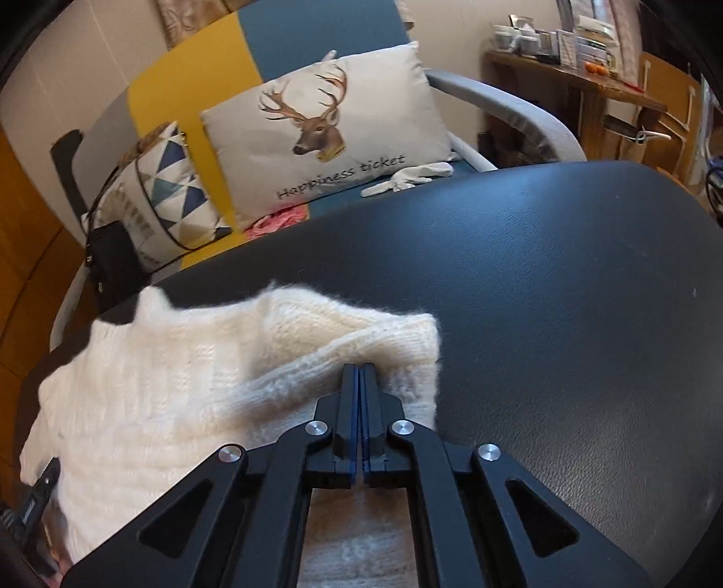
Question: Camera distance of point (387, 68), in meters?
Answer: ~0.418m.

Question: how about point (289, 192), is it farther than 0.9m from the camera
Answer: Nope.

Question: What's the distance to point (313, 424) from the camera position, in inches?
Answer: ~3.1in.

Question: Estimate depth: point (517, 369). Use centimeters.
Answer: ~11.1cm.

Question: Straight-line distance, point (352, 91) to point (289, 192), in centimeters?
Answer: ~25.2cm.

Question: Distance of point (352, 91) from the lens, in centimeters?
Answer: ~43.5cm.

